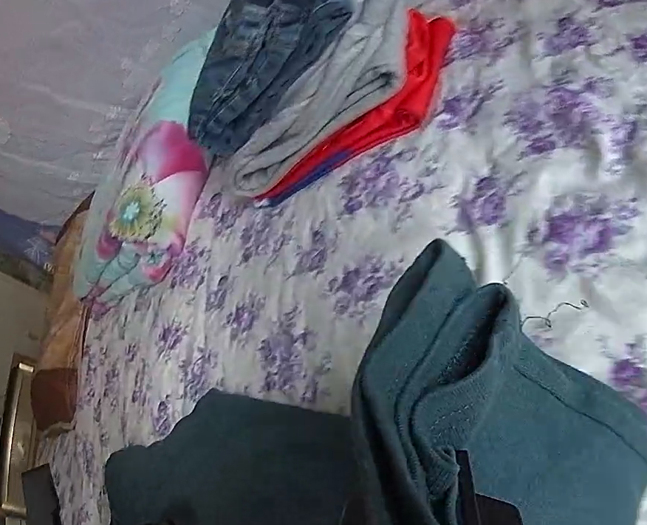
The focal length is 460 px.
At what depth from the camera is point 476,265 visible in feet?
0.854

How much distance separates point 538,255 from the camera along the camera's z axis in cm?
23.3

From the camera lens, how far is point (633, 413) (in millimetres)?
150

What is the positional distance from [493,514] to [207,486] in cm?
33.4

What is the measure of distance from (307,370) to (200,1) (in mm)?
678

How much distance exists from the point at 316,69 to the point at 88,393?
0.702 metres

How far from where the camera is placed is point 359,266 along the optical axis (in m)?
0.334

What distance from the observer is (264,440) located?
32.9 cm

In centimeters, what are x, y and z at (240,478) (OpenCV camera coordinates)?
(-7.3, 16.5, 32.9)

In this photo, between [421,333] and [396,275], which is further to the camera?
[396,275]

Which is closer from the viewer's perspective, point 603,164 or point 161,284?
point 603,164

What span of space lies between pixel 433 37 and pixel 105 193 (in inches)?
24.33

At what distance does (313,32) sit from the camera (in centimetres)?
33.6

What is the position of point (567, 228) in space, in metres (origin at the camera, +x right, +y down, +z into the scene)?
(0.132, -0.023, 0.225)

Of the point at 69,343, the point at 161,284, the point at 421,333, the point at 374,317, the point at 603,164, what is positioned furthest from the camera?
the point at 69,343

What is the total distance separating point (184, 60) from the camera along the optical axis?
70.2cm

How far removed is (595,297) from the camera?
0.647 ft

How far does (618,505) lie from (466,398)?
0.307 feet

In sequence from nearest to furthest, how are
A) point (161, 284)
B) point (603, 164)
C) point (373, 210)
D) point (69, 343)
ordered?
point (603, 164)
point (373, 210)
point (161, 284)
point (69, 343)

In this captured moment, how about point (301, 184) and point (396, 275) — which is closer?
point (396, 275)

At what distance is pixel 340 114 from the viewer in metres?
0.395

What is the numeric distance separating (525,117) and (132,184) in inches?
20.39

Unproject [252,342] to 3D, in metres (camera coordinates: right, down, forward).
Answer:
(-0.066, 0.070, 0.405)
